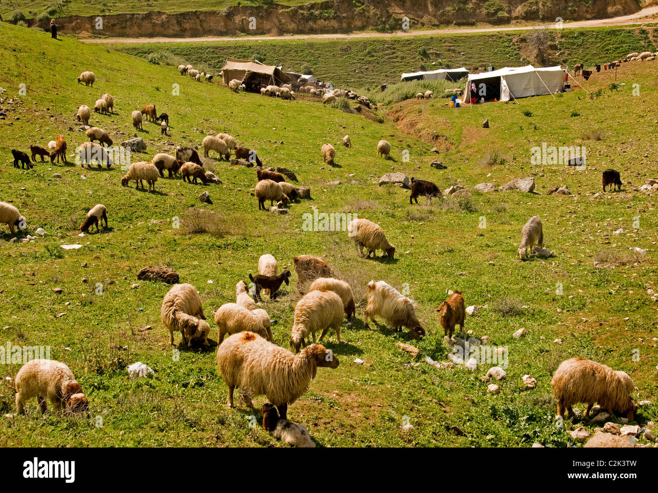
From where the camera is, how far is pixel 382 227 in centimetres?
1868

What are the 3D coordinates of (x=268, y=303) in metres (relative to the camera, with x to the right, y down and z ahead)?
(-1.41, 1.32, 11.53)

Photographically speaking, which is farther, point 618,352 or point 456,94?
point 456,94

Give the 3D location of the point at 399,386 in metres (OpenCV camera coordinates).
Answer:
(1.21, 2.41, 8.53)

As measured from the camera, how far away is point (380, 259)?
52.0ft

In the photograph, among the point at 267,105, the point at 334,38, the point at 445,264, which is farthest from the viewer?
the point at 334,38

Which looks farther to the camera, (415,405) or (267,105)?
(267,105)

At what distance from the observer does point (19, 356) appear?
334 inches

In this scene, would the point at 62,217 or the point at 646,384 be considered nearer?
the point at 646,384

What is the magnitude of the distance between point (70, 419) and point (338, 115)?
34.4 m

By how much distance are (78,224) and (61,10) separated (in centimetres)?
6854

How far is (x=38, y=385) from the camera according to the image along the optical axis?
7.13 m

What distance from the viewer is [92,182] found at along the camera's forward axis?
19.6 meters

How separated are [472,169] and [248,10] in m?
61.0

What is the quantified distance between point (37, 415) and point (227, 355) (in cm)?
255

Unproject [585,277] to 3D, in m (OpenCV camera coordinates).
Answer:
(6.89, 0.84, 13.38)

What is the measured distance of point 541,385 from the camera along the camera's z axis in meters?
8.85

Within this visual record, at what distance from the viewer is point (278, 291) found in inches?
486

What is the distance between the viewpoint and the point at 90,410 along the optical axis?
22.5 feet

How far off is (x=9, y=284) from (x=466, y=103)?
1469 inches

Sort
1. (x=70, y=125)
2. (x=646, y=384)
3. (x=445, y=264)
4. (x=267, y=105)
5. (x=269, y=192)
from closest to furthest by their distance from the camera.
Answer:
(x=646, y=384) → (x=445, y=264) → (x=269, y=192) → (x=70, y=125) → (x=267, y=105)

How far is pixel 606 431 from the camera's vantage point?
7.40 meters

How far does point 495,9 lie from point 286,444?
86466mm
